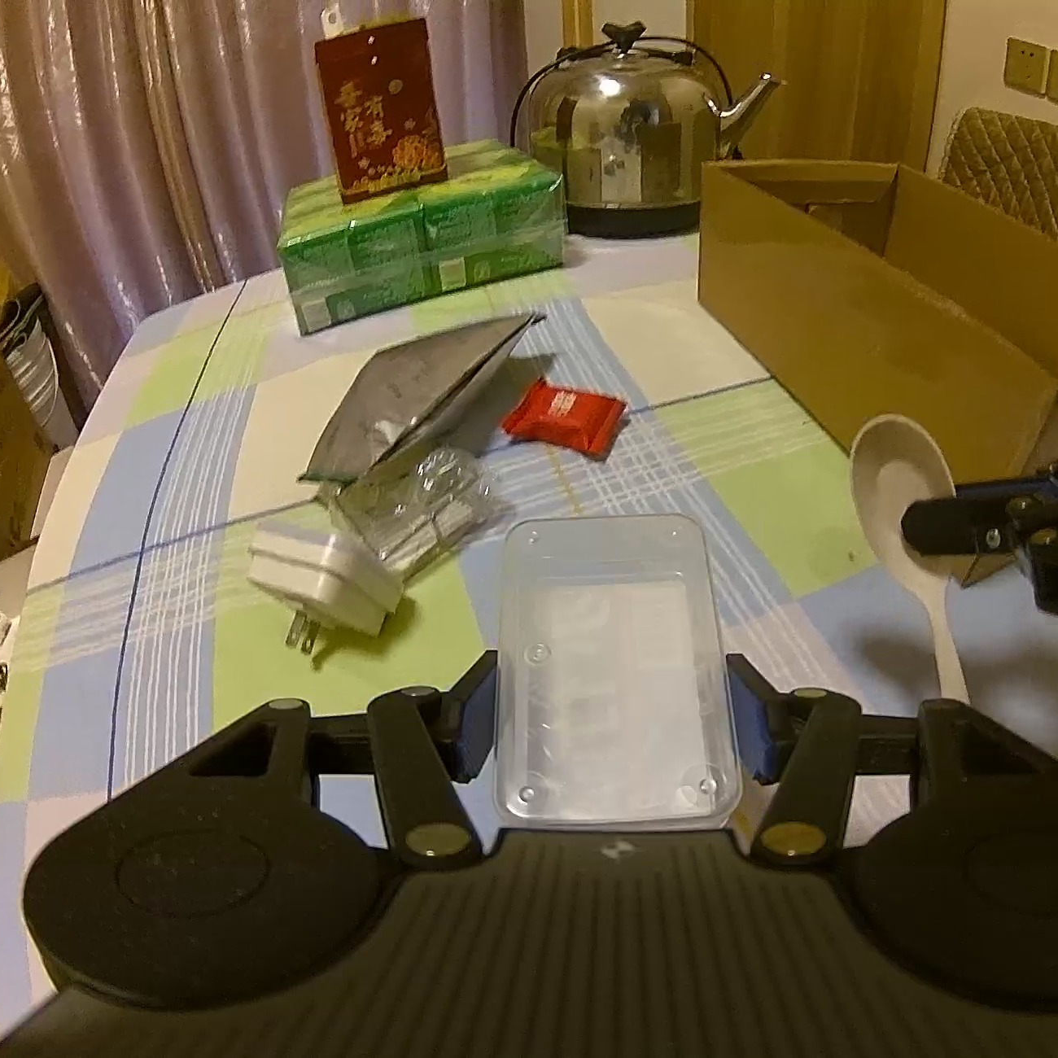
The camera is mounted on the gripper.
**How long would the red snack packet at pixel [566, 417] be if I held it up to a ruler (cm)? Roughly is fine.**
About 6 centimeters, I think.

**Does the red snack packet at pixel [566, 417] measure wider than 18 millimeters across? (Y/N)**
Y.

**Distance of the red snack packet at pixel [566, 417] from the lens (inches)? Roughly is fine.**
About 14 inches.

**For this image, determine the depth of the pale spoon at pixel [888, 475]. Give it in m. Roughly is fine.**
Looks like 0.18 meters.

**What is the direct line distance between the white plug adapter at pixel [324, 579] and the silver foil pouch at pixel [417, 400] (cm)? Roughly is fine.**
The distance is about 12 centimeters.

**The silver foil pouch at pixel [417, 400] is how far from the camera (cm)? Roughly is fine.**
Around 31 centimeters.

